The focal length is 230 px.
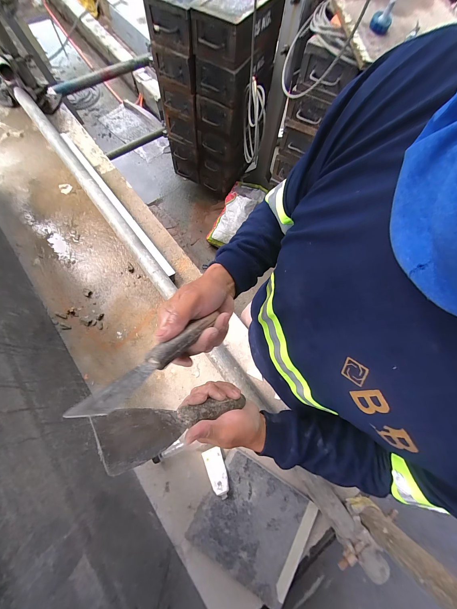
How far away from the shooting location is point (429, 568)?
355 mm

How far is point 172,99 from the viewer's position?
49.33 inches

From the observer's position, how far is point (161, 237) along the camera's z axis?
79.0 centimetres

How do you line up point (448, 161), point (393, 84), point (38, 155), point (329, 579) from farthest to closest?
point (38, 155) > point (329, 579) > point (393, 84) > point (448, 161)

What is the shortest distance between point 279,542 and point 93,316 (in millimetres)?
736

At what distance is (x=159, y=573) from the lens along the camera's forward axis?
42.8cm

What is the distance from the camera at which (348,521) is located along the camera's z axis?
1.654 feet

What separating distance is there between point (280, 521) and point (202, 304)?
22.95 inches

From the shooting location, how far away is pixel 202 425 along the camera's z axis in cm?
27.9

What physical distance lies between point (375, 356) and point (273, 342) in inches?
6.02

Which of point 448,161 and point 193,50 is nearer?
point 448,161

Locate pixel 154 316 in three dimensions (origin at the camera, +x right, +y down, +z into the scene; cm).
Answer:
(-22.4, 3.6, 69.4)

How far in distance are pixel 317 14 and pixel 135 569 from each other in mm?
1707

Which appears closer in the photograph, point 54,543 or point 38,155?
point 54,543

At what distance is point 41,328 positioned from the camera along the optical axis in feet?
2.02

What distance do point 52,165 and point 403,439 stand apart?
1268 millimetres

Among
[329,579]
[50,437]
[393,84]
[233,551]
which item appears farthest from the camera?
[329,579]

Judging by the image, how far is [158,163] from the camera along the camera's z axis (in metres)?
2.02

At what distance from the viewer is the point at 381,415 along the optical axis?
21.3cm

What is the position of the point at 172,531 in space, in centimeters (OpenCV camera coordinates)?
(-12.7, 51.5, 52.3)

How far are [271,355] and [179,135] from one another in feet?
5.27

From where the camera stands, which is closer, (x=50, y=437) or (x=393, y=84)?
(x=393, y=84)

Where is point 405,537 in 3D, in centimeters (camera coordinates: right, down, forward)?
(32.3, 42.4, 42.0)
